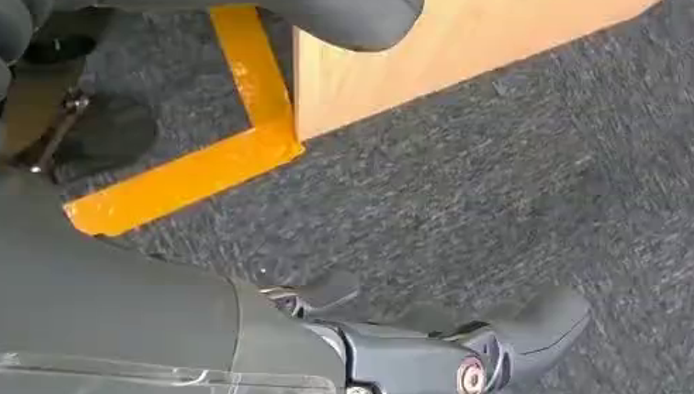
**Along the viewing direction, how far away is the spot at pixel (612, 136)? A rough figure will do. Say it as you would aloud.**
Eighty-six centimetres

**How far back from the lens is the spot at pixel (453, 132)? A rough figure will do. Say it as you would aloud.**
Eighty-six centimetres

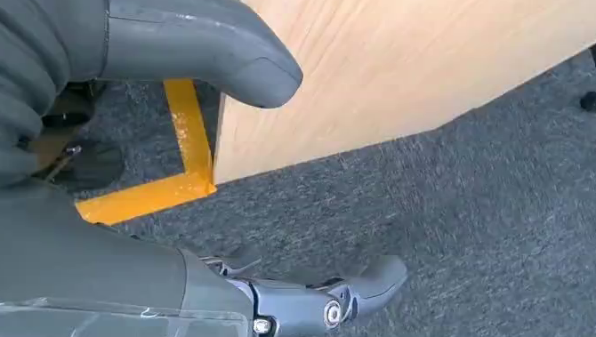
**Along the viewing direction, how far away is the spot at pixel (533, 144)? A rough figure will do. Say it as you would aloud.**
One hundred one centimetres

**How far back from the lens is the spot at pixel (119, 173)? A rough figure will do. Say it as you would aloud.**
Seventy-nine centimetres

